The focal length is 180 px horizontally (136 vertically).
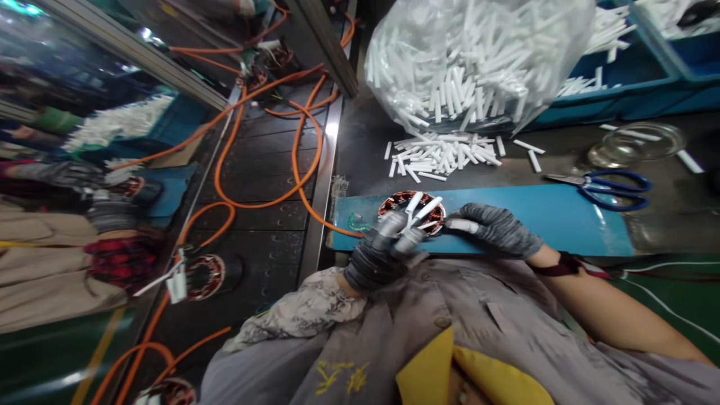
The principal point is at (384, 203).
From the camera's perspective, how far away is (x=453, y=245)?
33.6cm

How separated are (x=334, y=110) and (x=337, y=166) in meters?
0.25

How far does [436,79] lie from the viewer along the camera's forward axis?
11.27 inches

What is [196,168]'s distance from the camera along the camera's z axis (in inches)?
23.77

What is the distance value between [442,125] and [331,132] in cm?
32.2

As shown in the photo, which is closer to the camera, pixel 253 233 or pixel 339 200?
pixel 339 200

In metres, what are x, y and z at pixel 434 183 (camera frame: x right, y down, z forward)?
(0.105, -0.056, 0.372)

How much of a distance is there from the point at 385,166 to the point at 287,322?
0.40 meters

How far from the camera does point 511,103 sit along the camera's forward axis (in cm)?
28.5

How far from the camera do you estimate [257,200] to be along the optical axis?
0.50m

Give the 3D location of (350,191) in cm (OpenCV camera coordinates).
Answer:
(-8.2, -3.6, 41.5)

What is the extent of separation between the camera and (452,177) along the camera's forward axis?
368 mm

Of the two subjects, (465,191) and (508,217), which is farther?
(465,191)

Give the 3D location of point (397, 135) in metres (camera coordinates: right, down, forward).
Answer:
(0.031, -0.221, 0.433)

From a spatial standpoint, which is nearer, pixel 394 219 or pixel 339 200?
pixel 394 219

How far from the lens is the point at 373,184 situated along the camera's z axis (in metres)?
0.41

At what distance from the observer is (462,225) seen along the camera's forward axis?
268 millimetres

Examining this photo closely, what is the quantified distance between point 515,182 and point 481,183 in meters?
0.06

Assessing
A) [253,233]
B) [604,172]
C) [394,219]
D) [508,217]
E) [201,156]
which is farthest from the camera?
[201,156]

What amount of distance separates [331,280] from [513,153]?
0.46 metres

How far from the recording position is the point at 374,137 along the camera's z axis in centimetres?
45.0

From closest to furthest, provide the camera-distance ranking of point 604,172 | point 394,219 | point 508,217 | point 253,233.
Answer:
point 394,219
point 508,217
point 604,172
point 253,233

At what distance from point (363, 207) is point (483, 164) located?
0.917 feet
